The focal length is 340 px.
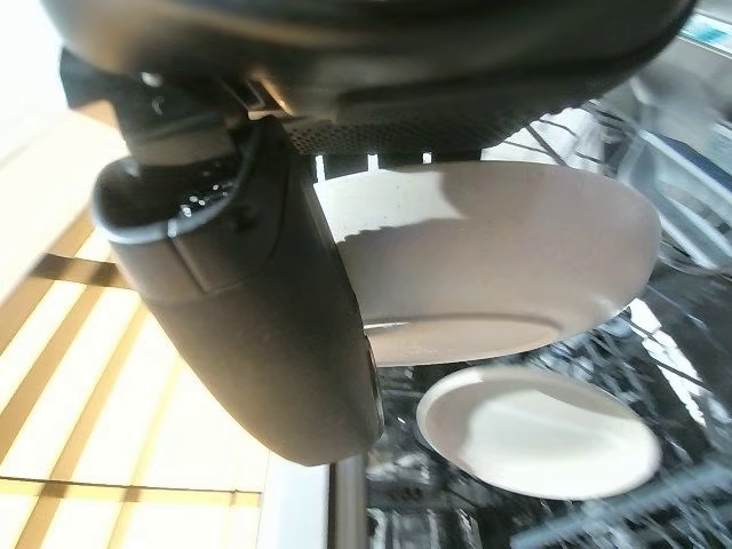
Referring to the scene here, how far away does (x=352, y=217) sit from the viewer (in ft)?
0.303

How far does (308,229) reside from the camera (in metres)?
0.066

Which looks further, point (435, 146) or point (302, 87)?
point (435, 146)

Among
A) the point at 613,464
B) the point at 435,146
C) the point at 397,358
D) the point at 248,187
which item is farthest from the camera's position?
the point at 613,464

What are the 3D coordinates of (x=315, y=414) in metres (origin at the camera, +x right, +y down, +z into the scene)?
(-0.013, 0.033, 0.089)

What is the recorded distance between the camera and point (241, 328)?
0.067m

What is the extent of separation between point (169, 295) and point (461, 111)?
64 mm

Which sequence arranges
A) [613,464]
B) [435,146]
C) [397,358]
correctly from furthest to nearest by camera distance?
[613,464] > [397,358] > [435,146]

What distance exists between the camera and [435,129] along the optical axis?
2.93 inches

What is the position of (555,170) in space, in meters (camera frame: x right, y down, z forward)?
(0.050, -0.030, 0.091)

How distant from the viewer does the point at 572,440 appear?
347 millimetres

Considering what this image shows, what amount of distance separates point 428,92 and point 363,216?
37 millimetres

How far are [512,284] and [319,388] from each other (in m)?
0.066

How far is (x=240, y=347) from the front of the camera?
71mm

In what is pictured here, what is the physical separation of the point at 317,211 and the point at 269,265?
0.66 inches

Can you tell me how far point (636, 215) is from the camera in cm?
10.5

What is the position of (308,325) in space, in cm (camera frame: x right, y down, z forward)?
(-1.2, 0.8, 7.3)

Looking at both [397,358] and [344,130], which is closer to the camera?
[344,130]

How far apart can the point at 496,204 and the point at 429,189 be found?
0.062 feet

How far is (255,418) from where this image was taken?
0.294 feet

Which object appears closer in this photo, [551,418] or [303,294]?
[303,294]

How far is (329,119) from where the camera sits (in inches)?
2.53

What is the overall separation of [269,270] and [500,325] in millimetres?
89
